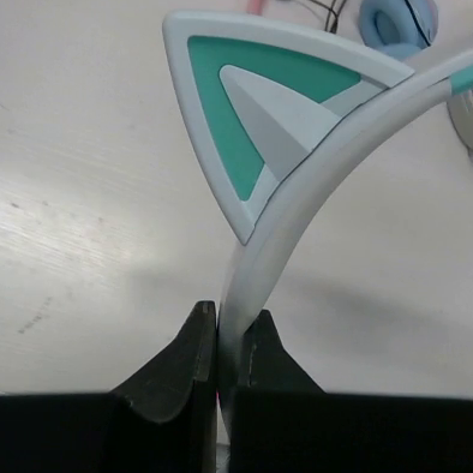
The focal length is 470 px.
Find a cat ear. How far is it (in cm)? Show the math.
Pixel: (267, 102)
Edge pixels: (180, 12), (316, 146)
Span in pixels = √((316 - 180)² + (146 - 12)²) = 191 px
Real span ≈ 4.1 cm
Depth = focal length × real span / span in pixels = 470 × 4.1 / 191 = 10.1 cm
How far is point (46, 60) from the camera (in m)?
0.442
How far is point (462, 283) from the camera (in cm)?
54.7
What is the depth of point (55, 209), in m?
0.435
